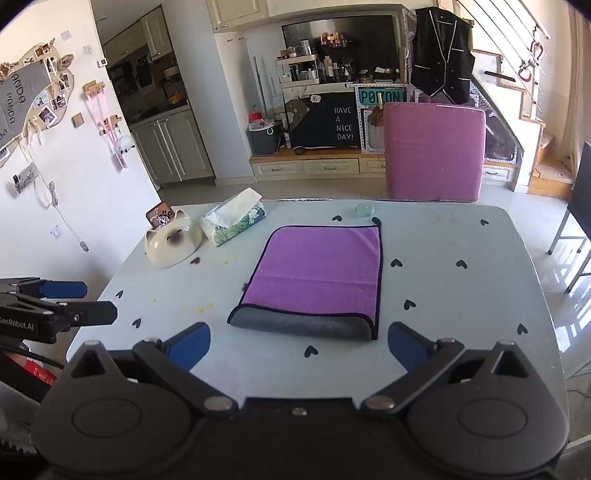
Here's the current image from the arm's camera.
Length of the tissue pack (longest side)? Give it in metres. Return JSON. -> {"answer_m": 0.180}
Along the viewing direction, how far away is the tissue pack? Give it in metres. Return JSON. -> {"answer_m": 0.744}
